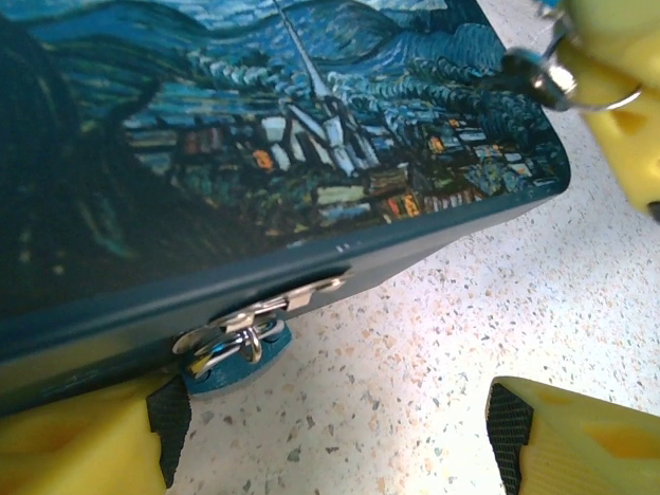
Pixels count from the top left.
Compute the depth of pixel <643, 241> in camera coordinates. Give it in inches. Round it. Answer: 12 inches
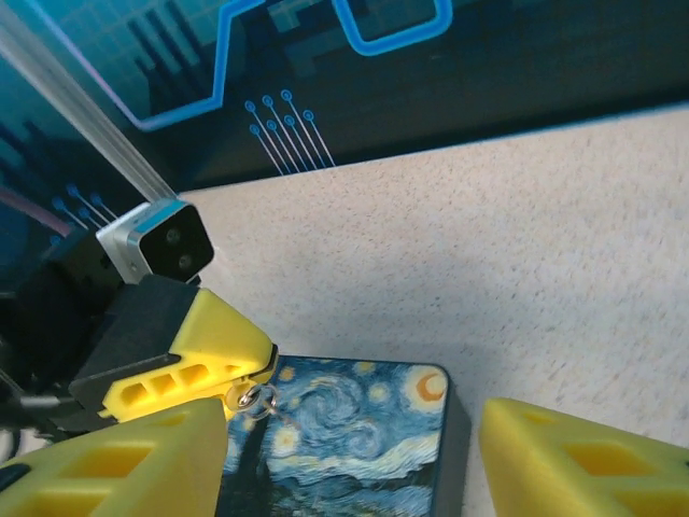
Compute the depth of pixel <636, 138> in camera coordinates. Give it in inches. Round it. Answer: 18 inches
